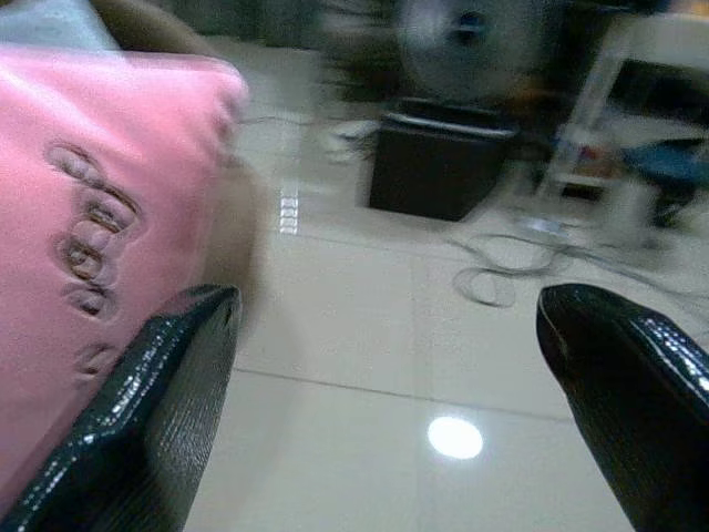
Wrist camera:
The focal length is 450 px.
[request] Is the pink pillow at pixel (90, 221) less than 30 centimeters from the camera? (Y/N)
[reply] Y
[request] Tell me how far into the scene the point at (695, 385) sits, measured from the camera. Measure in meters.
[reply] 0.064 meters or so.
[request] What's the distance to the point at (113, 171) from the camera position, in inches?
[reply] 8.3 inches from the camera.
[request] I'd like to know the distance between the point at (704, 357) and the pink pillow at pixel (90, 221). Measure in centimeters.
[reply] Estimated: 21.6 centimeters.
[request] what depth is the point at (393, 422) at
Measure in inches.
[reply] It's 38.4 inches away.
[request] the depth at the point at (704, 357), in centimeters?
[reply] The camera is 6.8 centimeters from the point at (704, 357).
